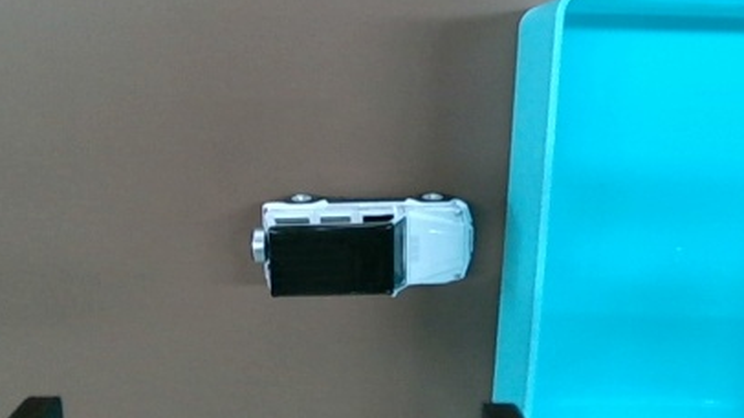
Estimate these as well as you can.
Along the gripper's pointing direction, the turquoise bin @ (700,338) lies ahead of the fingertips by 0.283 m.
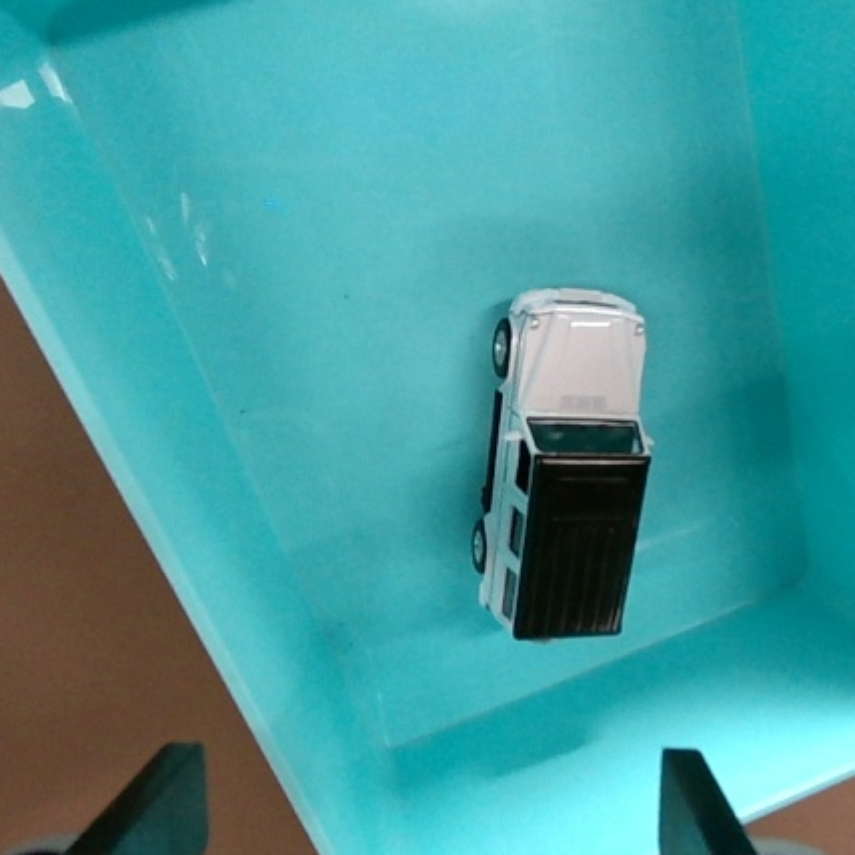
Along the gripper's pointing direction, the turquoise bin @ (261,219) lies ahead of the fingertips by 0.109 m.
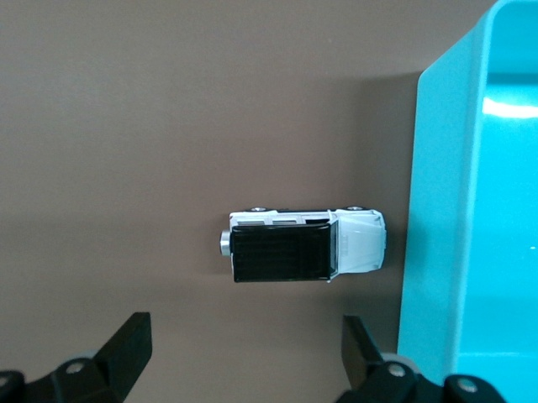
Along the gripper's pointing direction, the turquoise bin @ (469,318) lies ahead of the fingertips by 0.118 m.
